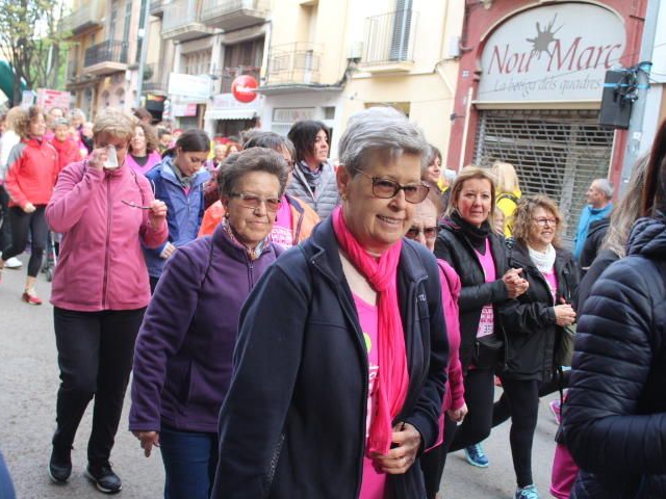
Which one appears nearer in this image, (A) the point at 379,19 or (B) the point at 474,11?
(B) the point at 474,11

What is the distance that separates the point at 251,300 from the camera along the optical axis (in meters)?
2.08

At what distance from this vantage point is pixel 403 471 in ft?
7.01

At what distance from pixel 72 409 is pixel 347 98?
58.3 feet

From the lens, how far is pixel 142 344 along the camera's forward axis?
291 centimetres

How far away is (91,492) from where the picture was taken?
3979 mm

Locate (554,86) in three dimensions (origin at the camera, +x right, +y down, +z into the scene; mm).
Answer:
(4207, -3098, 14322)

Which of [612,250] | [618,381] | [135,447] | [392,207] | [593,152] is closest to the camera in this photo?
[618,381]

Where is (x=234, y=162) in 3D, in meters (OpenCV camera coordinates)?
(-0.41, -0.36, 3.12)

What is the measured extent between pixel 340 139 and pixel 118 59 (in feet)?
130

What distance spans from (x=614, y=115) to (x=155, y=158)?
6.50 m

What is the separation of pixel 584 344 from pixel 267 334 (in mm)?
789

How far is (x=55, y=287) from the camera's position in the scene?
394cm

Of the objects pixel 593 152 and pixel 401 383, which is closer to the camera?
pixel 401 383

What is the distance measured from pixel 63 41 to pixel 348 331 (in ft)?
129

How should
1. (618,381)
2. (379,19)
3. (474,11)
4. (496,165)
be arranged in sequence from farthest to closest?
(379,19) → (474,11) → (496,165) → (618,381)

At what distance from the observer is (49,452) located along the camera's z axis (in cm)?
440

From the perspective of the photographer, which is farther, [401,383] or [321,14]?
[321,14]

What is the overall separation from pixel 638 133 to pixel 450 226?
7.08 meters

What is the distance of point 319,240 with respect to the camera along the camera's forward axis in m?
2.07

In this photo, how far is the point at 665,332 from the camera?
1728mm

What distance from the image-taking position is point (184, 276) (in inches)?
114

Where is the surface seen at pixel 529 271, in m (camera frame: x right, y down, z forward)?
(1.17, 0.13, 4.47)
